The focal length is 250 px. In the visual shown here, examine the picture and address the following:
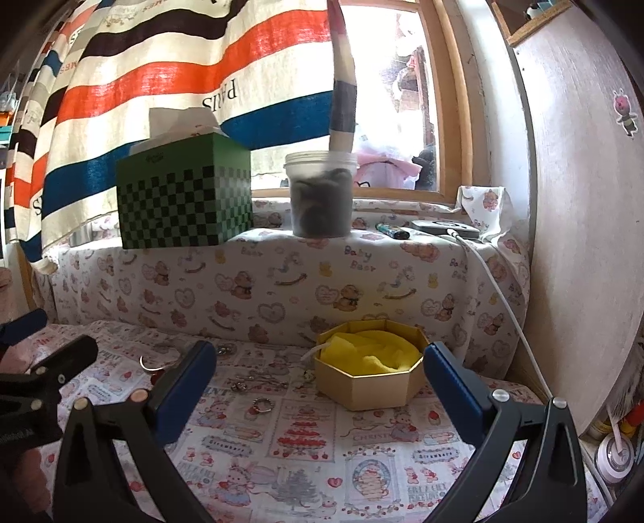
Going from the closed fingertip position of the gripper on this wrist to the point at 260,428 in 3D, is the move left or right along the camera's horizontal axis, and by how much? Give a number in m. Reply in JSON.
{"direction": "left", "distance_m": 0.054}

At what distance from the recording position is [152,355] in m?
0.261

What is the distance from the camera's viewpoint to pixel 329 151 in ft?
0.852

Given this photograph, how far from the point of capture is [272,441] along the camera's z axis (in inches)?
6.58

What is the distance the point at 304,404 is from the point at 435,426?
0.128m

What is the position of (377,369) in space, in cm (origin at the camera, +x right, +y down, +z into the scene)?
(5.0, 8.6, 19.9)

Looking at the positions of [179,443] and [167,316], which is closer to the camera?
[179,443]

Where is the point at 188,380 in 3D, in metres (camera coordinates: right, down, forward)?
(-0.049, 0.041, 0.076)

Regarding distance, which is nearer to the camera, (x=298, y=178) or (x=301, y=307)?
(x=298, y=178)

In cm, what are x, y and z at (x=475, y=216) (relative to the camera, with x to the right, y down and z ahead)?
(24.4, -8.7, 32.5)

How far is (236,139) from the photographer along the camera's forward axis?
33.3cm

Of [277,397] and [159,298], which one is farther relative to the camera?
[159,298]

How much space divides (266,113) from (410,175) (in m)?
0.316

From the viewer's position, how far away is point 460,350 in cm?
27.4

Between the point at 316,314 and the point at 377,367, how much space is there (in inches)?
4.69

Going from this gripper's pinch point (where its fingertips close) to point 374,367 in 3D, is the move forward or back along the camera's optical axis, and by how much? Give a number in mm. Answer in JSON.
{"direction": "forward", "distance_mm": 72}

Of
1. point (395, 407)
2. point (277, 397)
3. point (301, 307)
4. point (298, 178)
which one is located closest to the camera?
point (395, 407)

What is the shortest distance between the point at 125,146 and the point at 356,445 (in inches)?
18.83

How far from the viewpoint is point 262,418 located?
19.3cm

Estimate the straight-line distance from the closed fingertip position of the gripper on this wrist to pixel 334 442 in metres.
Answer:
0.112

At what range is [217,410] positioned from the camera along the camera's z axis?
0.637 ft

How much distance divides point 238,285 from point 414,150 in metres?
0.418

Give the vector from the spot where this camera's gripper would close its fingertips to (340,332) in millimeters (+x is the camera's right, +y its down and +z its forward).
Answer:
(23, 39, 165)

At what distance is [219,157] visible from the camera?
0.791 ft

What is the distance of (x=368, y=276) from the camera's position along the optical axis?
27.7cm

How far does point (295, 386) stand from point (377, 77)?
58.2 cm

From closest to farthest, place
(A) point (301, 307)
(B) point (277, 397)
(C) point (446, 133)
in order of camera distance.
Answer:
(B) point (277, 397) < (A) point (301, 307) < (C) point (446, 133)
